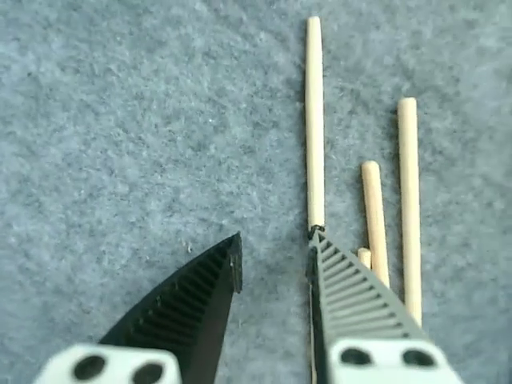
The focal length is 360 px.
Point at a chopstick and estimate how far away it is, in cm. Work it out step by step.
Location: (314, 120)
Endpoints: (313, 17), (316, 225)
Span in the image = √((316 − 313)² + (225 − 17)²) = 208 px
Actual span ≈ 6.6 cm
Distance from the camera = focal length × actual span ÷ span in the image = 360 × 6.6 ÷ 208 = 11.4 cm
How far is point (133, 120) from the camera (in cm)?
11.8
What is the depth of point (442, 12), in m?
0.112
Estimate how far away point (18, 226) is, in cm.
12.5
